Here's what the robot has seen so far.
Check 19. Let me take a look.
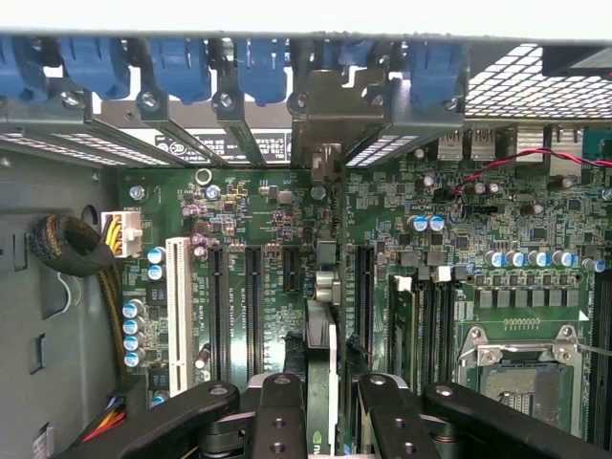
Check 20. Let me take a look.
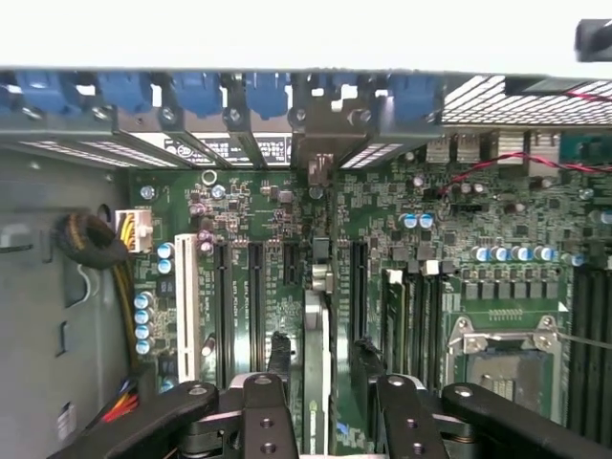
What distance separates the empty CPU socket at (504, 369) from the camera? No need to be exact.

The camera is 0.24 m from the empty CPU socket at (504, 369).

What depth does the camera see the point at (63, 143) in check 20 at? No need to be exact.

Depth: 0.13 m.

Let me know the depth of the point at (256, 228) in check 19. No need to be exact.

Looks like 0.21 m.

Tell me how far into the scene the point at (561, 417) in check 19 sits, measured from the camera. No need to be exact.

0.22 m from the camera.

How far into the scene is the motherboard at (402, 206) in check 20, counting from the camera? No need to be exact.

The camera is 0.23 m from the motherboard at (402, 206) in check 20.

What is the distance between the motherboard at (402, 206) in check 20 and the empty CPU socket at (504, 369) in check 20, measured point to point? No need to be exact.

The distance is about 0.12 m.

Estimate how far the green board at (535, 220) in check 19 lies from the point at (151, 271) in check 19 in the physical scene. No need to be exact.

Around 0.22 m, point to point.

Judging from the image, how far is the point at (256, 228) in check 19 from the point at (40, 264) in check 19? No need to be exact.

Just about 0.10 m.

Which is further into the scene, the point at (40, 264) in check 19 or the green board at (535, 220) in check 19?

I'd go with the green board at (535, 220) in check 19.

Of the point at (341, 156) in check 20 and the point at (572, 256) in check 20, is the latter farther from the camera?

yes

